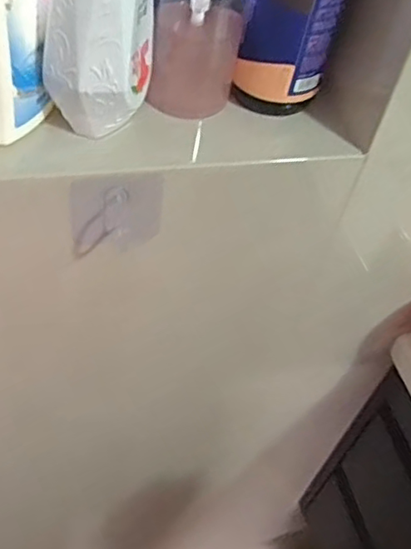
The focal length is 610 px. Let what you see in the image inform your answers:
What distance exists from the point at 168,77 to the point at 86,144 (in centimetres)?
7.7

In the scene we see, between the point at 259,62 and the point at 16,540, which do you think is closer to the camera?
the point at 259,62

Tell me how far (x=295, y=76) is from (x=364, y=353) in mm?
365

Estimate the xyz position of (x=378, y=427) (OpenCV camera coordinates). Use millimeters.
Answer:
(201, 181, 763)

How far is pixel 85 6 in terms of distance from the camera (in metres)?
0.349

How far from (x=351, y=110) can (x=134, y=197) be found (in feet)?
0.568

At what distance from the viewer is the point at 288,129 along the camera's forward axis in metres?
0.478

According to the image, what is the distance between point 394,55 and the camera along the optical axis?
41.1 cm

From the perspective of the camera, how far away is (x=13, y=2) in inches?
13.56

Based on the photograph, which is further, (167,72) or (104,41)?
(167,72)

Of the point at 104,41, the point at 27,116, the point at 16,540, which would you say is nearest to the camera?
the point at 104,41

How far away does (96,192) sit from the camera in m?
0.417

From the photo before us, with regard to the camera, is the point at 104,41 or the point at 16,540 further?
the point at 16,540

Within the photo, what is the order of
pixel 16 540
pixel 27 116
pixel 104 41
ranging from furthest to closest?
pixel 16 540 → pixel 27 116 → pixel 104 41

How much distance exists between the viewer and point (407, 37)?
0.396 m

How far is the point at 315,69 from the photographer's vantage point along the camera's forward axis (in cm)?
43.9

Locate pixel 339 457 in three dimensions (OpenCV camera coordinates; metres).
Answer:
(0.178, 0.247, 0.866)

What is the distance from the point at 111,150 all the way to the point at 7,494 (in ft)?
3.351

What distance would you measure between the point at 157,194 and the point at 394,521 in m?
0.525

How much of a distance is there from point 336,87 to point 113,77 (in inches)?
7.07

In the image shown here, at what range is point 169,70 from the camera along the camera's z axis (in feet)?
1.443

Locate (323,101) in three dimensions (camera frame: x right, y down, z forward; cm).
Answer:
(8.9, -13.3, 48.2)

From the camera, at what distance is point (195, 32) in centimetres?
42.4
